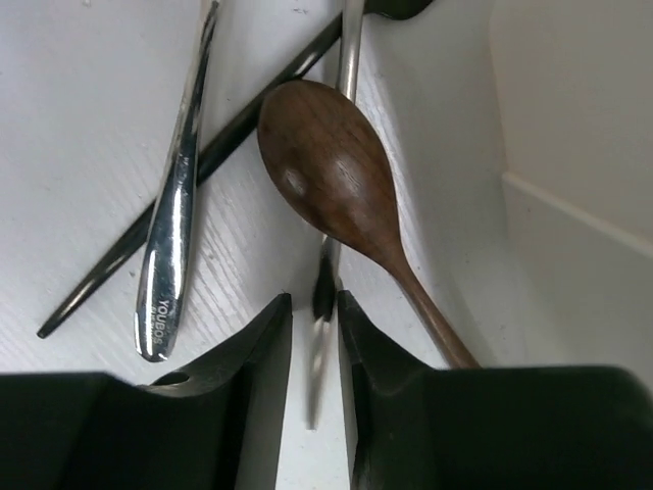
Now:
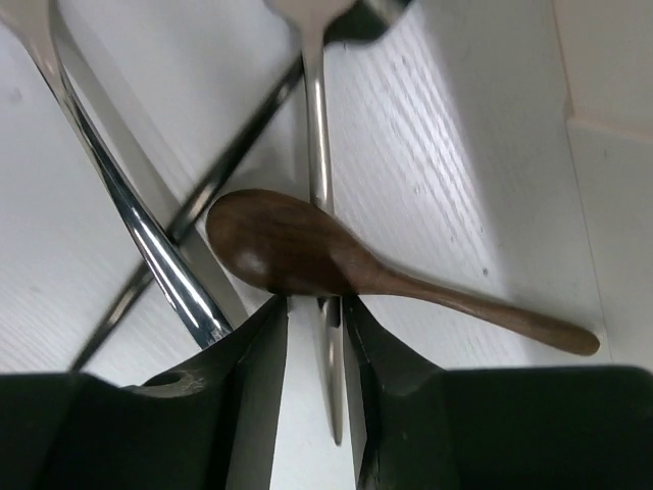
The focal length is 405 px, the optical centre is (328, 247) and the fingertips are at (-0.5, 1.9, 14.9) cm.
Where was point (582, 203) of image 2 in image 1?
[510, 251]
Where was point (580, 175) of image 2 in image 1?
[510, 225]
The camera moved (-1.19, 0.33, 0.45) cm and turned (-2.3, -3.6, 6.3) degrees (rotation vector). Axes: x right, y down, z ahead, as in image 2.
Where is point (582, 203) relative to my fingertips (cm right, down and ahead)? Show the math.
Match in image 1: (510, 251)
Lens distortion: small
With the camera's turn undone = (510, 251) rotated by (2.3, 3.6, -6.3) degrees = (540, 213)
Parallax in x = 540 − 582 = -42 px
Pixels from centre = 540 − 328 = 212 px
Depth = (focal length × move right − pixels from centre × move ahead) ÷ parallax = (405 × (-1.19) − 212 × 0.45) ÷ (-42) = (-481.95 − 95.4) ÷ (-42) = -577.35 ÷ (-42) = 13.7 cm
Right of the camera = (x − centre x) × depth ÷ focal length = (582 − 328) × 13.7 ÷ 405 = 8.6 cm
Down from the camera = (y − centre y) × depth ÷ focal length = (203 − 247) × 13.7 ÷ 405 = -1.5 cm
Offset = (right, down, depth) − fingertips = (8.6, -1.5, 13.7) − (-0.5, 1.9, 14.9) = (9.1, -3.4, -1.2) cm
Between the fingers? no
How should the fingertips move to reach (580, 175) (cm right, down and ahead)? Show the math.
Match in image 1: (510, 225)
Lens distortion: small
With the camera's turn undone = (510, 225) rotated by (2.3, 3.6, -6.3) degrees = (538, 186)
Parallax in x = 538 − 580 = -42 px
Pixels from centre = 538 − 328 = 210 px
Depth = (focal length × move right − pixels from centre × move ahead) ÷ parallax = (405 × (-1.19) − 210 × 0.45) ÷ (-42) = (-481.95 − 94.5) ÷ (-42) = -576.45 ÷ (-42) = 13.7 cm
Right of the camera = (x − centre x) × depth ÷ focal length = (580 − 328) × 13.7 ÷ 405 = 8.5 cm
Down from the camera = (y − centre y) × depth ÷ focal length = (175 − 247) × 13.7 ÷ 405 = -2.4 cm
Offset = (right, down, depth) − fingertips = (8.5, -2.4, 13.7) − (-0.5, 1.9, 14.9) = (9.0, -4.3, -1.2) cm
Between the fingers? no
